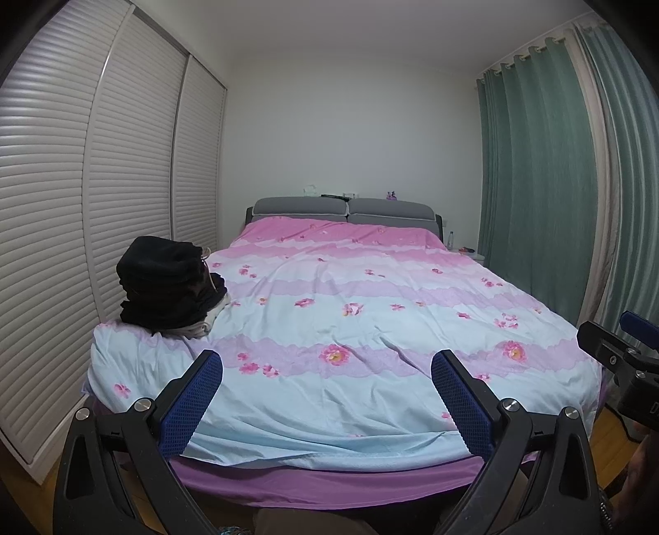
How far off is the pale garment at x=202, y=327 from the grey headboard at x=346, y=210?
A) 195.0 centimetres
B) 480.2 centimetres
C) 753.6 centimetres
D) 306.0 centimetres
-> A)
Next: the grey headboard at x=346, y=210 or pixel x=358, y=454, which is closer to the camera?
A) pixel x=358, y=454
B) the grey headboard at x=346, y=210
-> A)
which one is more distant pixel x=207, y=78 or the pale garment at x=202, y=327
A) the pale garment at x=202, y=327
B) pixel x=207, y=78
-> B)
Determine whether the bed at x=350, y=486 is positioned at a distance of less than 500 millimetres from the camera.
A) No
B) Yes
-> B)
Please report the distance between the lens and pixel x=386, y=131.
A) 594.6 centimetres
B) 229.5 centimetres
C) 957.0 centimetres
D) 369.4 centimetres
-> B)
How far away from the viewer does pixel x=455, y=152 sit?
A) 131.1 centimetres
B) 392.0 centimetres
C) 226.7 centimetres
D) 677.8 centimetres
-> C)
